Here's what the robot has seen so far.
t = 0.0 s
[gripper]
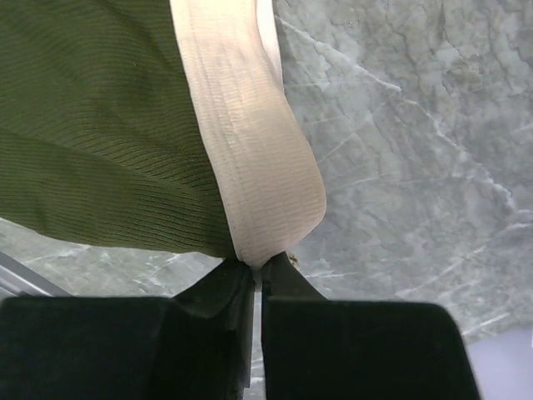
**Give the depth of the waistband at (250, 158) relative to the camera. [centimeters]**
11.4 cm.

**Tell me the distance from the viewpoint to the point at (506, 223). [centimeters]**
25.9 cm.

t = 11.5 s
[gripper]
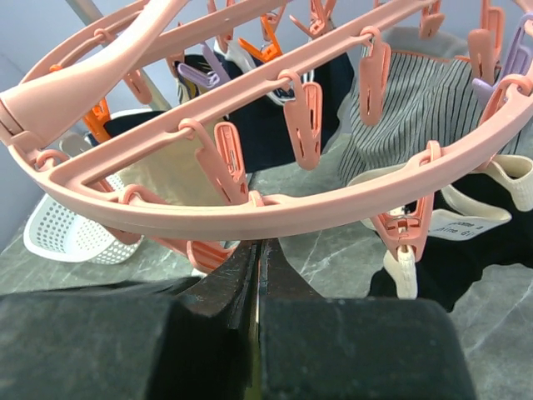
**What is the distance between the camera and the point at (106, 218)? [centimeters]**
12.3 cm.

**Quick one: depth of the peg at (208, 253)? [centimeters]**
14.3 cm.

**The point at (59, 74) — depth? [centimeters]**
17.1 cm.

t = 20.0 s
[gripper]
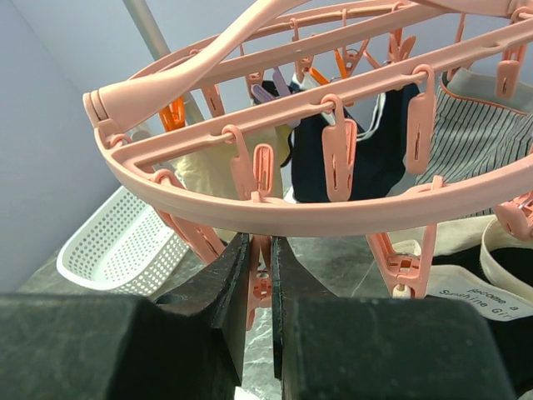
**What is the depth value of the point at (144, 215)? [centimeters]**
79.0 cm.

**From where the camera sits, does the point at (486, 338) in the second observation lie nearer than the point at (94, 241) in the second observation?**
Yes.

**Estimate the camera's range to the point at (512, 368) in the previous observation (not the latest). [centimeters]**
38.1 cm.

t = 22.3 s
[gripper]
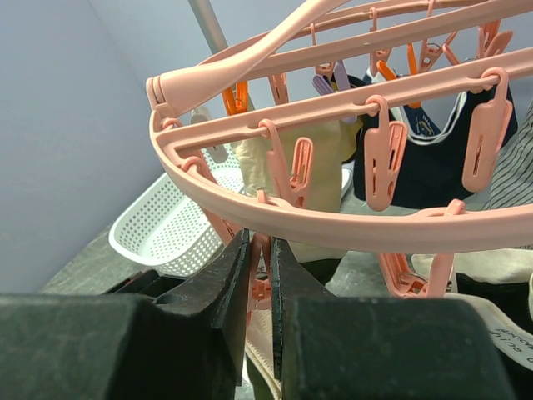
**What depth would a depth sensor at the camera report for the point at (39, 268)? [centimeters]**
77.1 cm.

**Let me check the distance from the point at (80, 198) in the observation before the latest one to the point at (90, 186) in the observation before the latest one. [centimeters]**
4.0 cm.

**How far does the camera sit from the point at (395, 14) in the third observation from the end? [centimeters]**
19.6 cm.

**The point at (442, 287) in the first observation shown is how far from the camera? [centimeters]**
30.1 cm.

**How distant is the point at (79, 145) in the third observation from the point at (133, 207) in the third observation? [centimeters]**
25.4 cm.

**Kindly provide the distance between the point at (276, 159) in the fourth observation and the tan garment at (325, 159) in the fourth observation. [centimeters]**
4.5 cm.

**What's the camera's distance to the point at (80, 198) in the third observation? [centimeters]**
87.0 cm.

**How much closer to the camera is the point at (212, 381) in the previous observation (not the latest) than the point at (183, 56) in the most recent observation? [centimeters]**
66.7 cm.

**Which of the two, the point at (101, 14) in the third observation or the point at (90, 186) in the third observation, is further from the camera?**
The point at (90, 186) in the third observation.

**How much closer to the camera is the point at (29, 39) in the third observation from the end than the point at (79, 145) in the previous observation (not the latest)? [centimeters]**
17.6 cm.

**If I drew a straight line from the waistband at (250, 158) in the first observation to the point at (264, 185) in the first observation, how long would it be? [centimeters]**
1.1 cm.

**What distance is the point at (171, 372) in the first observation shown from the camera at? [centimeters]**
3.6 cm.

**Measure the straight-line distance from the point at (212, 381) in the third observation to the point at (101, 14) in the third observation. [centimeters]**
76.8 cm.

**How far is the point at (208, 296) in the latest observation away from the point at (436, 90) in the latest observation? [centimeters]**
17.2 cm.

